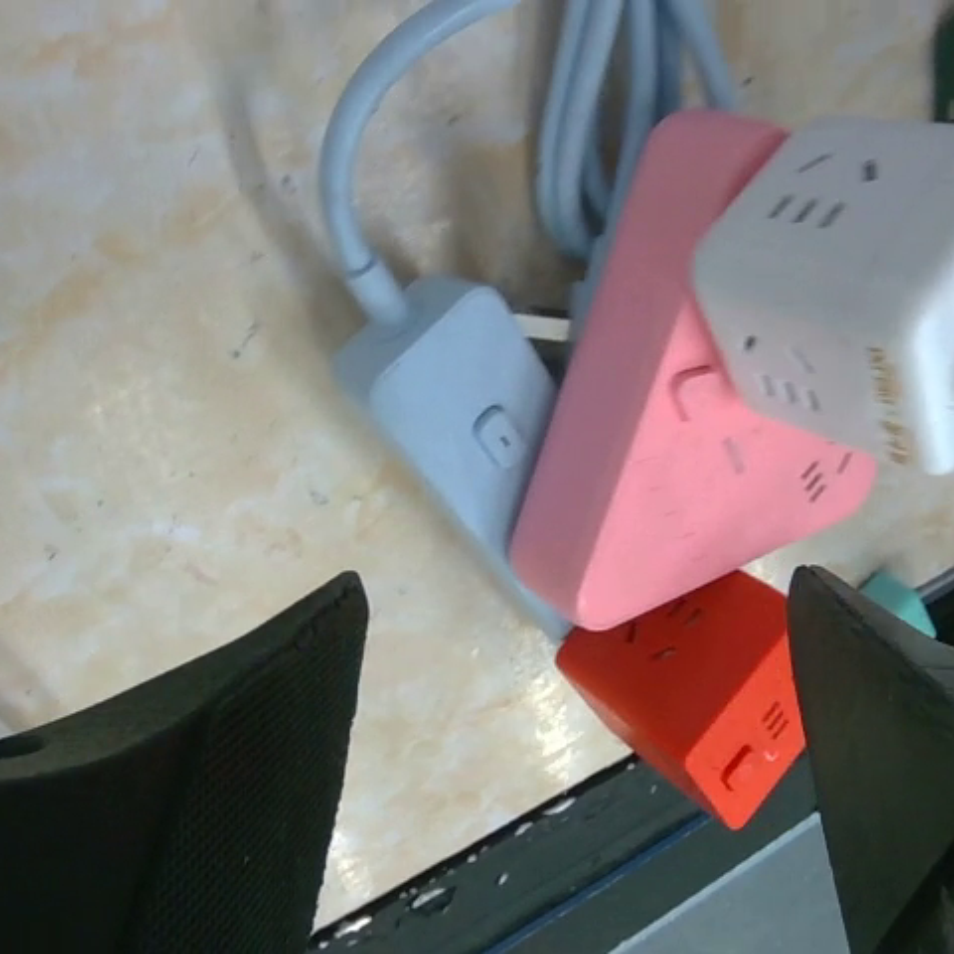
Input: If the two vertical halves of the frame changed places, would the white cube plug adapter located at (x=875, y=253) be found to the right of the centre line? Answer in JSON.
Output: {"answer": "no"}
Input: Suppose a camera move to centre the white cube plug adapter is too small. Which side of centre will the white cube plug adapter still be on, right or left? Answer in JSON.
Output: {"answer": "right"}
